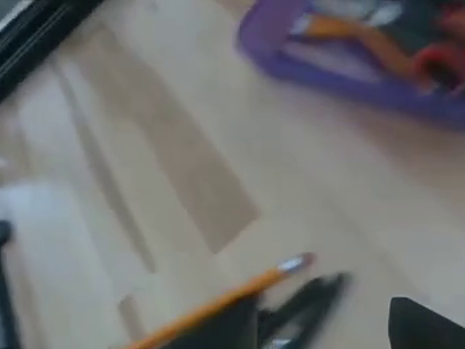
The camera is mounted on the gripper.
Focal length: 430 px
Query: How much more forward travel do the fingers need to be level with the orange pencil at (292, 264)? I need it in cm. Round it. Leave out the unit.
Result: 16
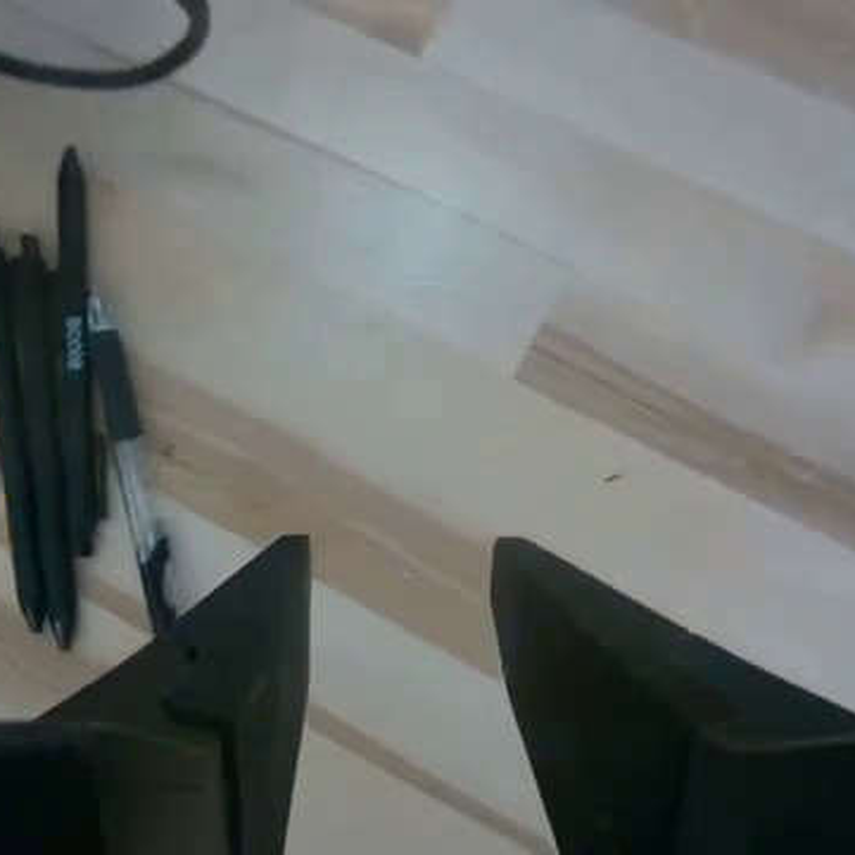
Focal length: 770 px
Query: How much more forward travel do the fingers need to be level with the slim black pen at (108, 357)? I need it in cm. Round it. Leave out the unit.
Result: 17
